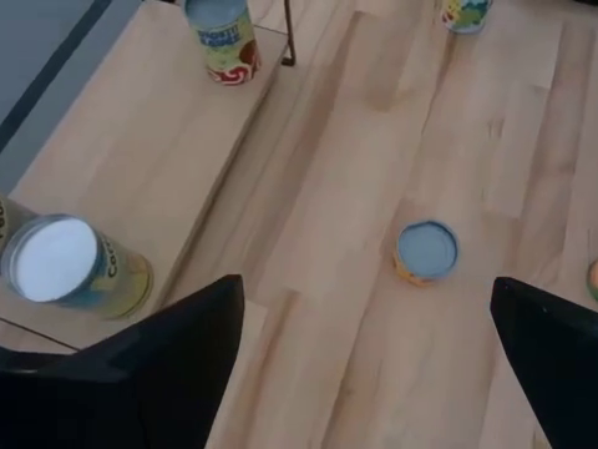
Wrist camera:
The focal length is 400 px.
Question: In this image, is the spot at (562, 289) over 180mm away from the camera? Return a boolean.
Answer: True

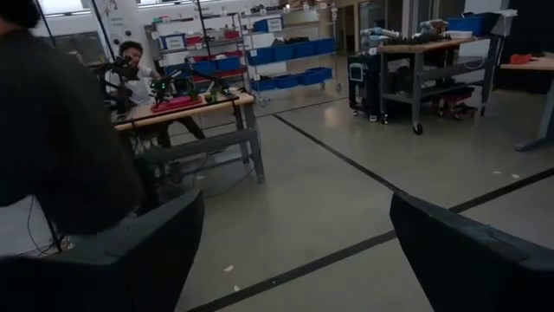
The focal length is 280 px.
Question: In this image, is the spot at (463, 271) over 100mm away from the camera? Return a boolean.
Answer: False

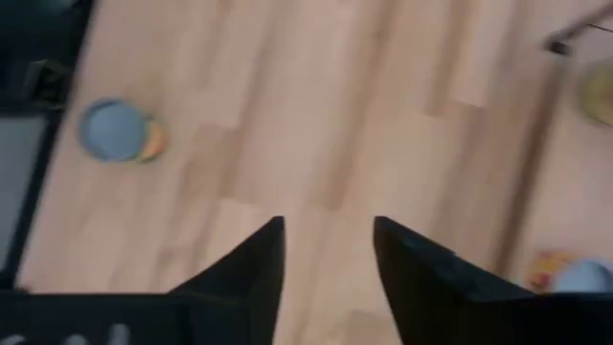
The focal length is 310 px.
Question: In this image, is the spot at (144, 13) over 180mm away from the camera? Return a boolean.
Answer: True

